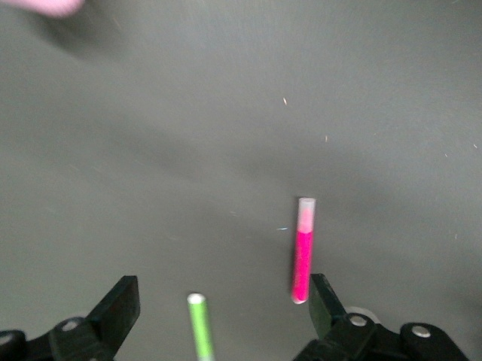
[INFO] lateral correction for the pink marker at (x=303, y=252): right
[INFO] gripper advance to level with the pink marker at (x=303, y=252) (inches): 6.1
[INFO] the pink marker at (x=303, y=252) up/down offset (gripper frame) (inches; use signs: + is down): 1.1
